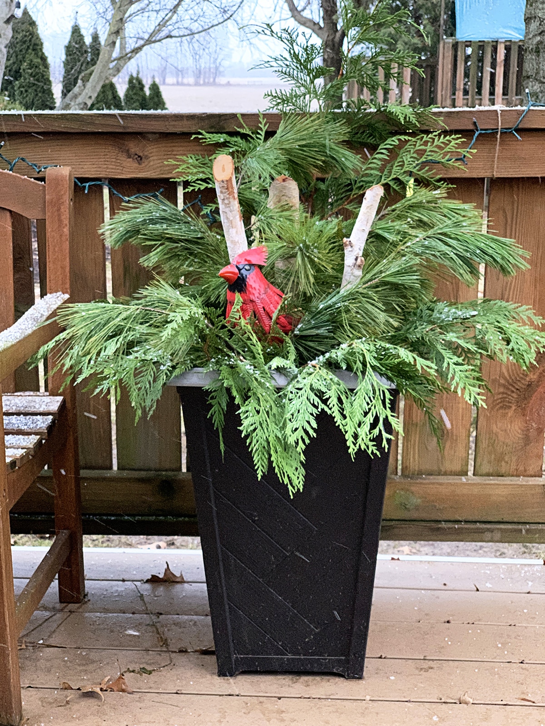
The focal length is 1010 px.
Prompt: Which has the larger distance to the camera, the fence board at column 449, row 404 or the tapered square planter at column 284, row 545?
Response: fence board

Prompt: How long is the tapered square planter at column 284, row 545? I need it in metres. Round it. Leave out the unit.
Response: 0.6

Prompt: At what distance from the camera does the white birch log at column 230, row 205 appear? I need it in metres. Round it. Leave out the unit.
Response: 1.7

Prompt: Say the depth of the red cardinal ornament at column 254, row 290. I need it in metres. Round it. Leave out the unit.
Response: 1.7

Prompt: Test: the fence board at column 449, row 404 width greater than 0.3 m? (Y/N)
Response: N

